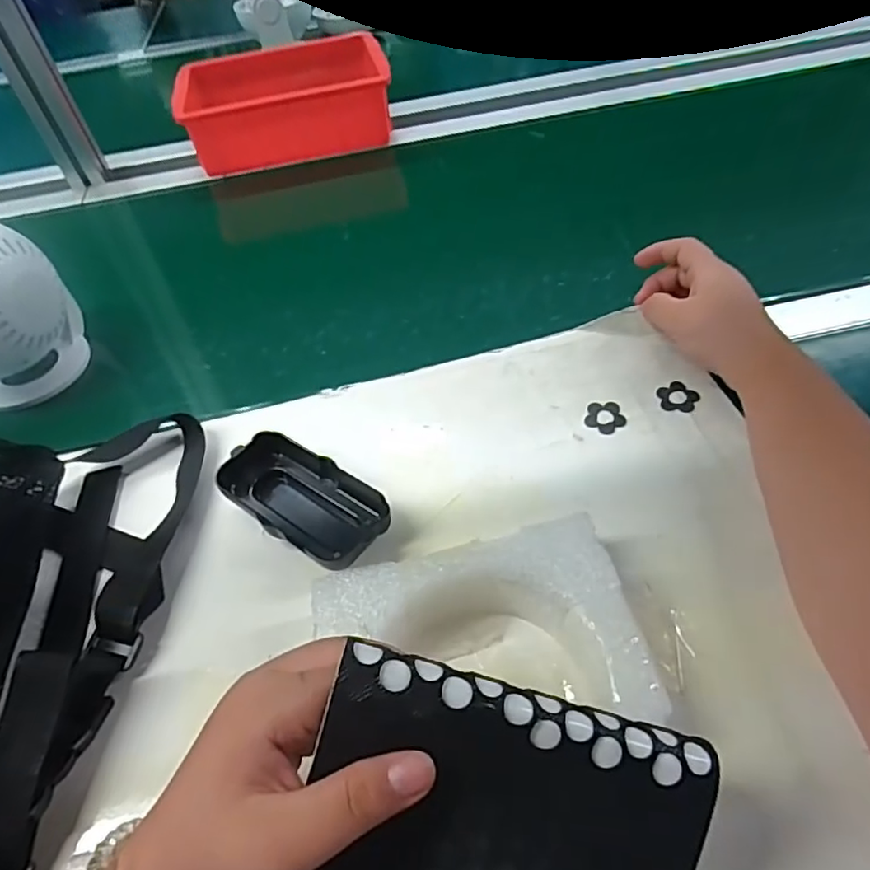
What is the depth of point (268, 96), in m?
0.697
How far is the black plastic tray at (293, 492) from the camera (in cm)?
36.1
